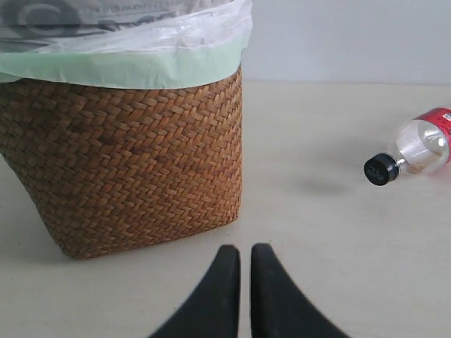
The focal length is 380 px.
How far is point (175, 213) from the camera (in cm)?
32.9
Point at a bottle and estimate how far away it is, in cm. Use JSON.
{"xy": [431, 139], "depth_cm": 40.7}
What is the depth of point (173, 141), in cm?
28.1
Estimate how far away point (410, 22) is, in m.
0.580
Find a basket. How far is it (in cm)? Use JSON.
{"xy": [123, 169], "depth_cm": 28.0}
